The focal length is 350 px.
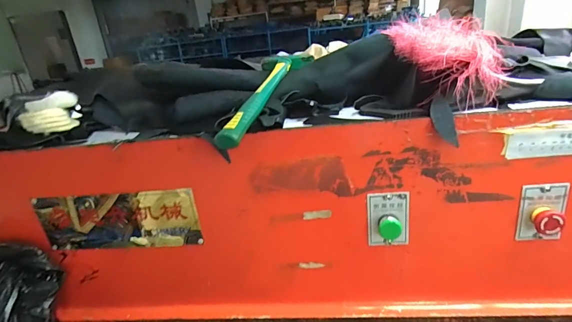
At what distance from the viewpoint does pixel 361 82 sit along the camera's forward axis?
0.548 m

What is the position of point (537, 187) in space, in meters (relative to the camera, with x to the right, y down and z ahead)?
(0.350, 0.037, 0.483)

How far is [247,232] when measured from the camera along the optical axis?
1.854 ft

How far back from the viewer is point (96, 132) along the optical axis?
60.3cm

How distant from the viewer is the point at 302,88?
1.842ft

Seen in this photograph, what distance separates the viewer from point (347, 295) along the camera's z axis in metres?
0.591

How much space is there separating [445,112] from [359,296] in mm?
333

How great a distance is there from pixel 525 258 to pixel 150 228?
59.3cm

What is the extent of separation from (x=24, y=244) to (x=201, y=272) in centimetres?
28.8

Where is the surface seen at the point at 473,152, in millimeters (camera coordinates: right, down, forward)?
(256, -12, 475)

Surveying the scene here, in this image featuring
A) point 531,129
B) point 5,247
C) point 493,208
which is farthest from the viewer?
point 5,247

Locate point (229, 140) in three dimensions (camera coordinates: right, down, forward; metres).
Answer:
(-0.069, -0.025, 0.427)

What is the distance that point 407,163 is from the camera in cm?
48.9

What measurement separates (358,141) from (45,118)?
0.483 m

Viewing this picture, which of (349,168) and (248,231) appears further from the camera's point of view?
(248,231)

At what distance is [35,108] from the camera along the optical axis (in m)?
0.570

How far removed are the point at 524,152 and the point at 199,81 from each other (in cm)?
50.4

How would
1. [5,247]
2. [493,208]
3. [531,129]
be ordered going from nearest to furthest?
1. [531,129]
2. [493,208]
3. [5,247]

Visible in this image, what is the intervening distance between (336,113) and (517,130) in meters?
0.242

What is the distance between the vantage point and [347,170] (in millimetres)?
502

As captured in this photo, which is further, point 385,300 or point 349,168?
point 385,300

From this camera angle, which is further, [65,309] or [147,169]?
[65,309]

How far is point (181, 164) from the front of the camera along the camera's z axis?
53.0 centimetres
